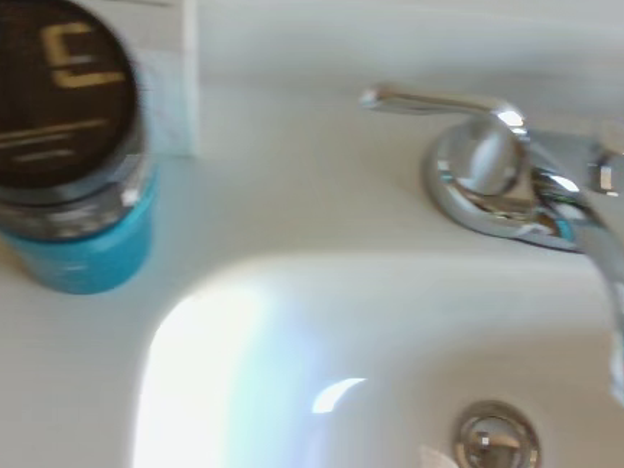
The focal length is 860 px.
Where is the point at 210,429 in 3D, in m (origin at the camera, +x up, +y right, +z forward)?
(-0.091, -0.047, 0.397)

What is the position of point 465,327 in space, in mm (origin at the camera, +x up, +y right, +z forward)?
(-49, 81, 454)

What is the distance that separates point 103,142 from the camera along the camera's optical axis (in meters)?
0.294

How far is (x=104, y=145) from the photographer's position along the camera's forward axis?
29.4cm

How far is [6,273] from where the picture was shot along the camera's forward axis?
39.1cm

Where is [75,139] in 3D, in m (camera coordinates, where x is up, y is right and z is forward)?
(0.032, -0.079, 0.293)

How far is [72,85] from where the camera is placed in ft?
0.984

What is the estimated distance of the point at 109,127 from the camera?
0.971 feet

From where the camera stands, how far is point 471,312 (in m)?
0.449

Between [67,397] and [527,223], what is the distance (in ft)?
0.742

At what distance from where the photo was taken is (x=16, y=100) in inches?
11.63

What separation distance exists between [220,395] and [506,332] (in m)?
0.159

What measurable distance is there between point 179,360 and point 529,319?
18.7 centimetres

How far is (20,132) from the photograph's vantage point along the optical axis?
0.957 ft

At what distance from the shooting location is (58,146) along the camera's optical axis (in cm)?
29.1
